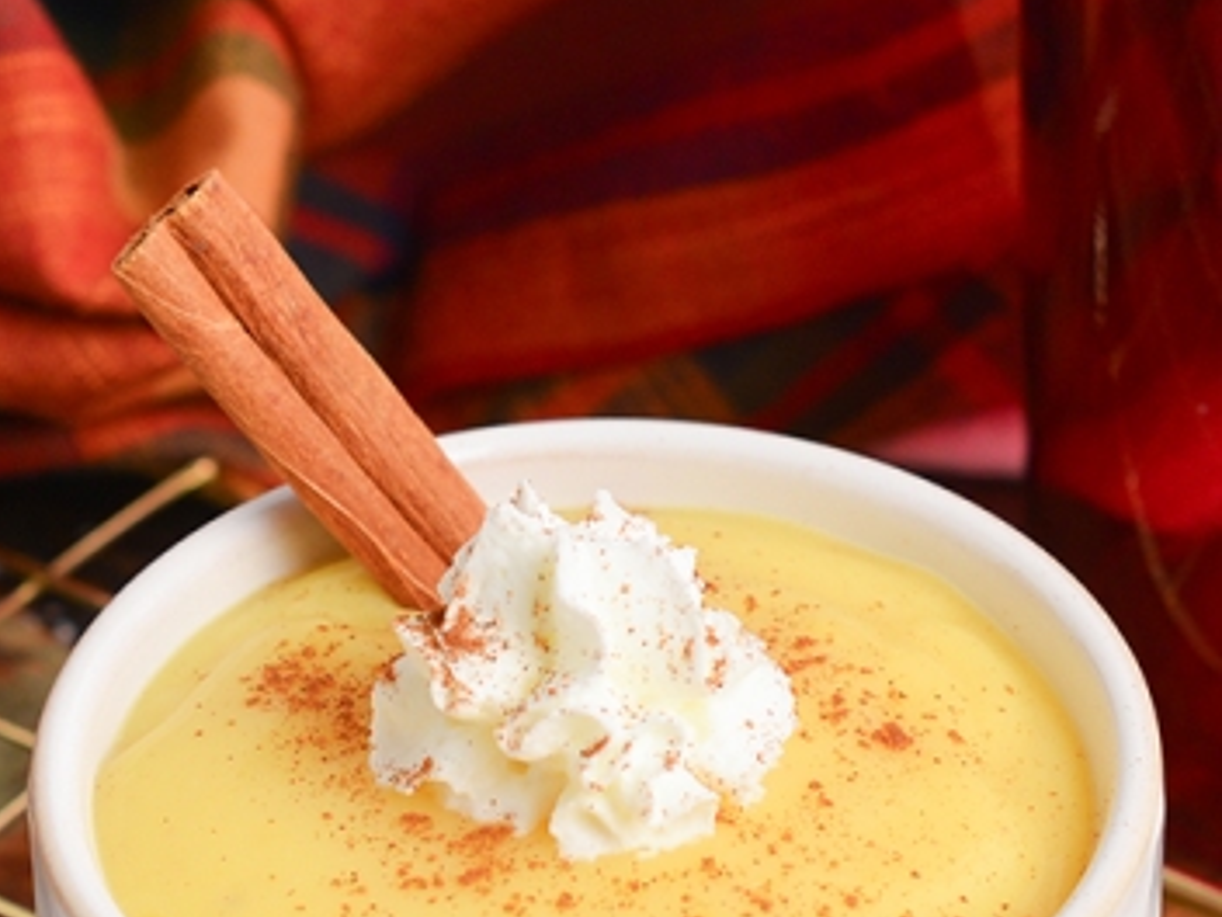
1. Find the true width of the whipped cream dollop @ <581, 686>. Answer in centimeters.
I'd say 3.8 cm.
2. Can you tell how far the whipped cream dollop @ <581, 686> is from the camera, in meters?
Somewhere near 0.450 m.
